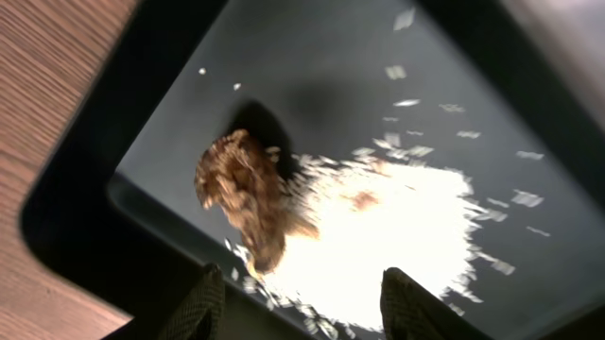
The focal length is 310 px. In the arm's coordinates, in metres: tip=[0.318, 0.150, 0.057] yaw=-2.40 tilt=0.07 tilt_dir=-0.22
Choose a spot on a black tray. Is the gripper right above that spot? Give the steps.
Black tray: pixel (91, 244)
Where the gripper would land: (306, 194)
Offset right in the image ≈ -0.102 m
Offset up in the image ≈ -0.021 m
Image right, in the arm's axes = (cos(yaw), sin(yaw)) = (cos(-2.40), sin(-2.40)) = (-0.737, -0.675)
Image up, in the arm's axes = (-sin(yaw), cos(yaw)) = (0.675, -0.737)
Move = offset right * image right + offset up * image up = -0.102 * (-0.737, -0.675) + (-0.021) * (0.675, -0.737) = (0.061, 0.084) m
New position = tip + move = (0.318, 0.150) + (0.061, 0.084) = (0.379, 0.234) m
Distance to move = sqrt(0.061^2 + 0.084^2) = 0.104 m
Lined up (within 0.02 m)? 0.104 >= 0.02, so no
